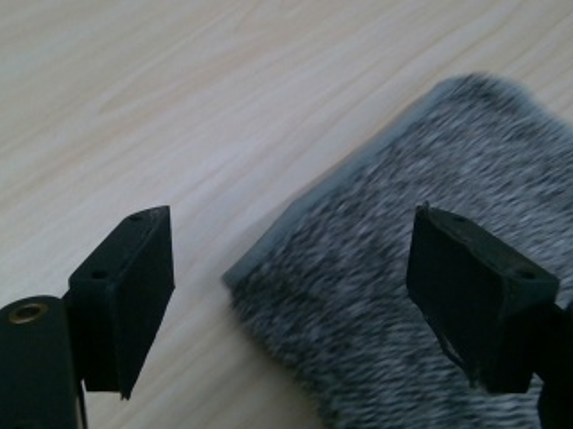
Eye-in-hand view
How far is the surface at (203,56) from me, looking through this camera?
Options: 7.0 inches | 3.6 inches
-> 7.0 inches
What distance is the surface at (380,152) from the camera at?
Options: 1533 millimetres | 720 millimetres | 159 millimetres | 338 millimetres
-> 159 millimetres
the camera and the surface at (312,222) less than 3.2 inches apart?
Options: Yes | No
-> No
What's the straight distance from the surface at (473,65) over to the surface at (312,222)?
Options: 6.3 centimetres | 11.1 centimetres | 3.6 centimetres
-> 11.1 centimetres
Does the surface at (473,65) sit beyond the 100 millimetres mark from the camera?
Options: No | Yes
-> Yes
